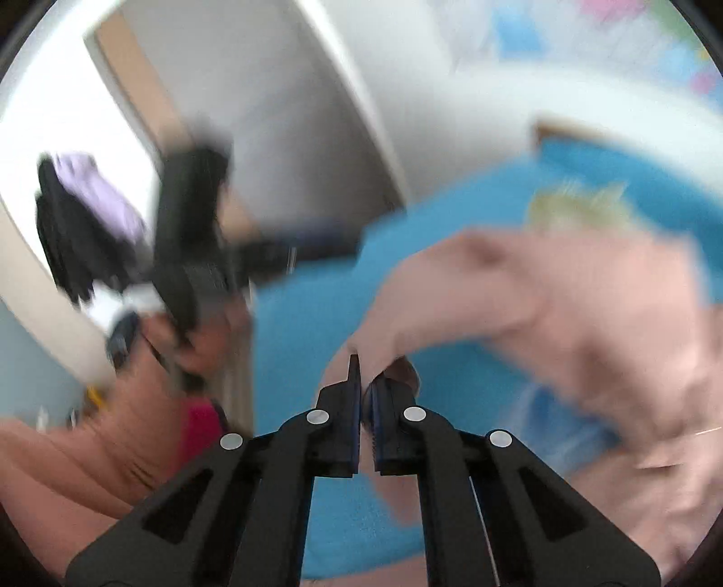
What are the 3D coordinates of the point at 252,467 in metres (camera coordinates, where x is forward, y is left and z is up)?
(0.062, 0.030, -0.047)

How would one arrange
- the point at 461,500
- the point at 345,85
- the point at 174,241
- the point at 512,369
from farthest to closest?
the point at 345,85, the point at 512,369, the point at 174,241, the point at 461,500

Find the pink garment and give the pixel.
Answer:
(565, 289)

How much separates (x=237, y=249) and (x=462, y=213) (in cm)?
30.3

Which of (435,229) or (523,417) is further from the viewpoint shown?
(435,229)

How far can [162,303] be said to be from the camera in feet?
0.457

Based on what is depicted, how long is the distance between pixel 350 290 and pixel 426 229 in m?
0.132

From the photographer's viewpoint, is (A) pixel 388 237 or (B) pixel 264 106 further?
(B) pixel 264 106

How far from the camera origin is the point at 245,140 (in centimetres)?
107.2

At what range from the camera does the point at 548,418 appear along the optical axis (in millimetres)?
170

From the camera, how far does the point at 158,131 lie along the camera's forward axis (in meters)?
0.845

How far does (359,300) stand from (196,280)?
19.3 cm

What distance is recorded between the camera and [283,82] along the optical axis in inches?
35.46

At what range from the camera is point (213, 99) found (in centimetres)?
86.8

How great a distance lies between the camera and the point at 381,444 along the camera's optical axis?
0.071 meters

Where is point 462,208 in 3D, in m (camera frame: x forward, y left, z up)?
(0.355, -0.138, 0.124)

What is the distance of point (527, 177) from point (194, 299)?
0.440m

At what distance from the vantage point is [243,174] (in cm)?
120.7
